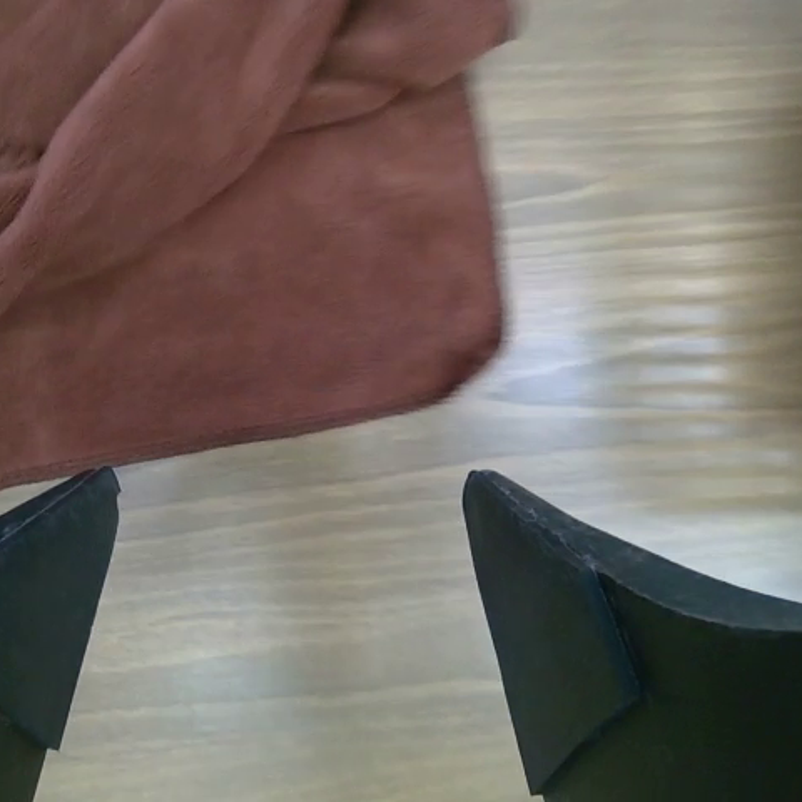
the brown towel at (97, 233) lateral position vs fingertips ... 2 inches to the left
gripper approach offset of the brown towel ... 3 inches
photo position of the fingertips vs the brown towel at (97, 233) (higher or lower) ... lower
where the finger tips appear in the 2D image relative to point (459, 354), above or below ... below
